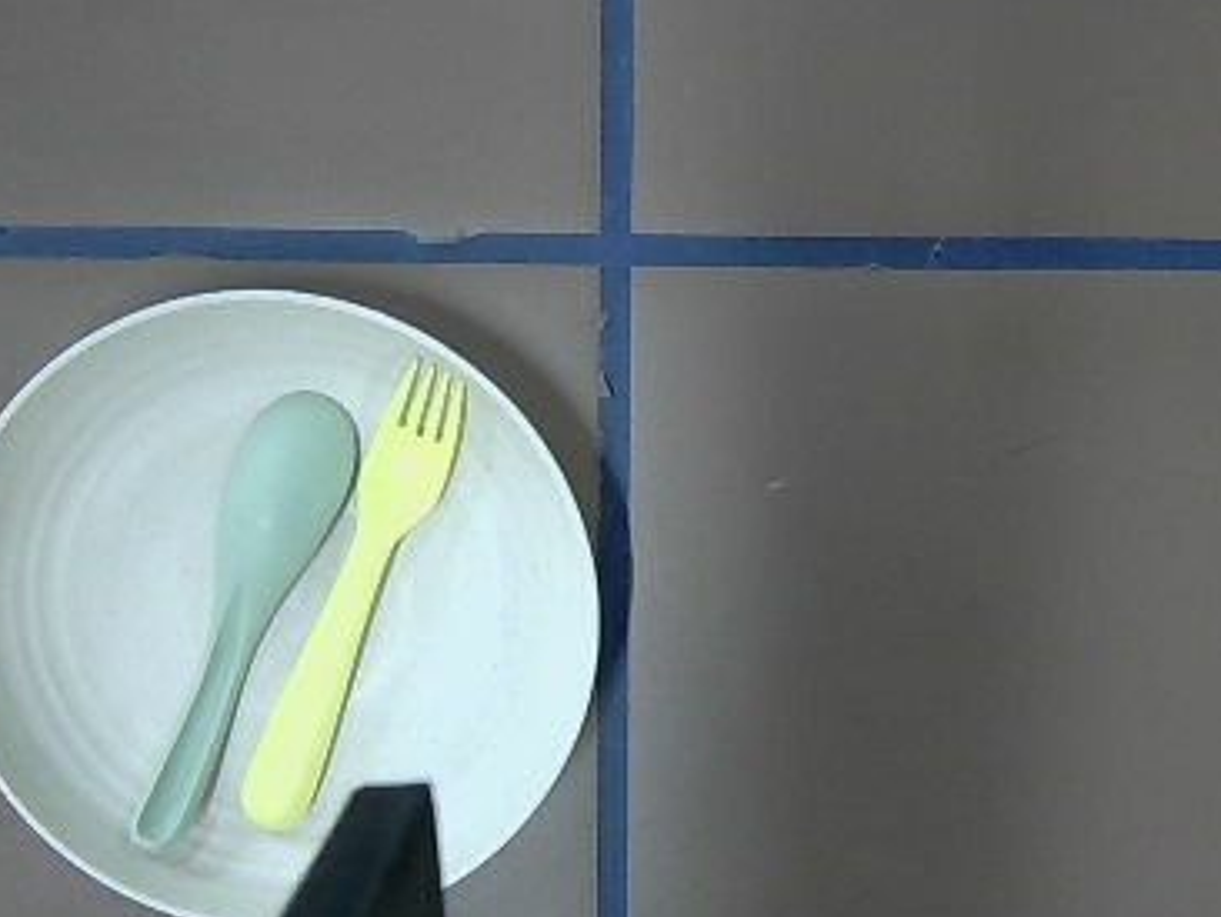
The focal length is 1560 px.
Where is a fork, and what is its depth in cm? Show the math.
Location: (355, 598)
Edge pixels: (256, 822), (447, 374)
Span in pixels = √((447 − 256)² + (822 − 374)²) = 487 px
True span ≈ 15.5 cm
Distance from the camera = focal length × true span / span in pixels = 1560 × 15.5 / 487 = 49.7 cm
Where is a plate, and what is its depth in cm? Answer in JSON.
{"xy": [68, 621], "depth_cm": 49.2}
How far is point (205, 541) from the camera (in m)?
0.490
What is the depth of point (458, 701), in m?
0.499
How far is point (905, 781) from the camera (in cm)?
50.6
